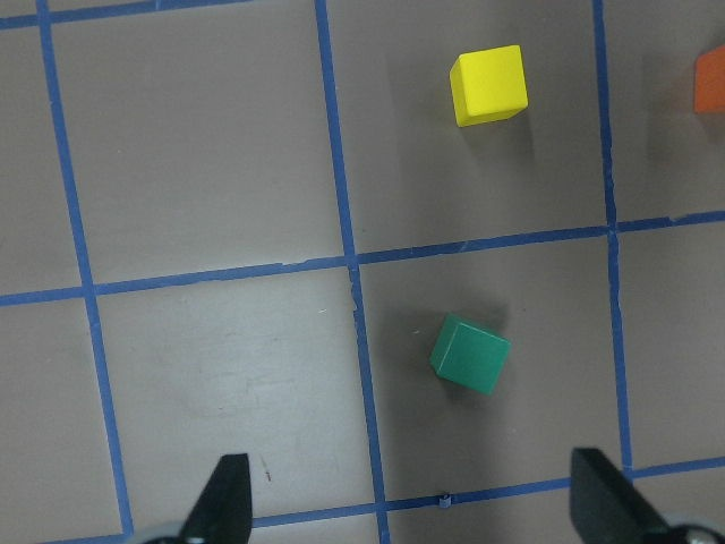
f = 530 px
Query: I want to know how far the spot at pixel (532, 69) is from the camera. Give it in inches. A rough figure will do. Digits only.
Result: 18
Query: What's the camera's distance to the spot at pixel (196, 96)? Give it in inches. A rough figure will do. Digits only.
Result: 18
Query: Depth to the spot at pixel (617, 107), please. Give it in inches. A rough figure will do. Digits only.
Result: 19
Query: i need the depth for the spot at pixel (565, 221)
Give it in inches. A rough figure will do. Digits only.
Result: 19
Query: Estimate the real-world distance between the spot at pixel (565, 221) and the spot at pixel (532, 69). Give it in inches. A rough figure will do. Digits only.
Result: 5
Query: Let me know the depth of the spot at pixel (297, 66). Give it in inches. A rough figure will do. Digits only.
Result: 18
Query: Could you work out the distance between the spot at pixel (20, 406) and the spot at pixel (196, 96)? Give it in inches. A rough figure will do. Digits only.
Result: 13
